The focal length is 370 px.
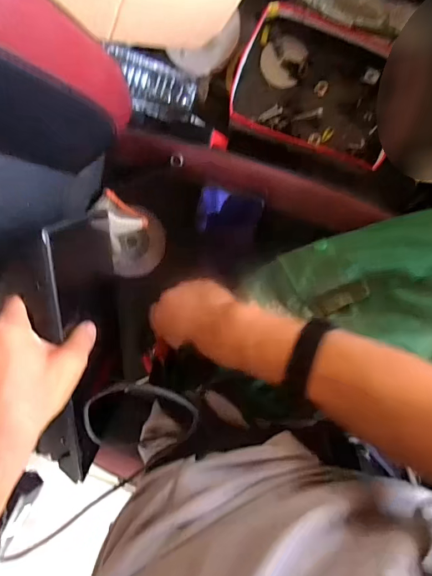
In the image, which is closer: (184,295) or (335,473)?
(335,473)

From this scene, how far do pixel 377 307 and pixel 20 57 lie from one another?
0.35 meters

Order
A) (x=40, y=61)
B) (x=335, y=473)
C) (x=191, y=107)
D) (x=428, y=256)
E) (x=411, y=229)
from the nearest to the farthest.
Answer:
1. (x=40, y=61)
2. (x=335, y=473)
3. (x=428, y=256)
4. (x=411, y=229)
5. (x=191, y=107)

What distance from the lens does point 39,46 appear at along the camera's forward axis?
0.809 ft

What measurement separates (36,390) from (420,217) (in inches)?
15.82

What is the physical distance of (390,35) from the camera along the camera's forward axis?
0.49 meters

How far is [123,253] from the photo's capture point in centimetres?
50.9

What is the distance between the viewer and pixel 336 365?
0.28 m

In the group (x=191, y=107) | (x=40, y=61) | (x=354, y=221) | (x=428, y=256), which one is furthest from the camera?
(x=191, y=107)

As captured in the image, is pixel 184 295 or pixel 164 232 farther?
pixel 164 232

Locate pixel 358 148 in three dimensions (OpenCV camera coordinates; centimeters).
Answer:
(19.0, -18.6, 49.2)

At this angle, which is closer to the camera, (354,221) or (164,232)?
(354,221)

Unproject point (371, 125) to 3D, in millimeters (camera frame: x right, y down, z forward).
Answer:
(211, -221, 498)

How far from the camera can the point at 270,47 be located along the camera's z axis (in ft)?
1.58

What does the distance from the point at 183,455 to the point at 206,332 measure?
120mm

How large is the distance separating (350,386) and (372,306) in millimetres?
113

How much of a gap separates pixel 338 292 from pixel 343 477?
0.540 feet

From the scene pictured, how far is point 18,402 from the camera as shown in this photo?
0.28 metres

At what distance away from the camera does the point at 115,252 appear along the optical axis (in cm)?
48.8

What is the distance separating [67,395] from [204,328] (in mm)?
133

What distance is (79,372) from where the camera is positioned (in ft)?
1.02

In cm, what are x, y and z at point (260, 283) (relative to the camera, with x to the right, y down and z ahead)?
(4.9, -0.5, 40.8)

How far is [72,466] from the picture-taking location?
1.202ft
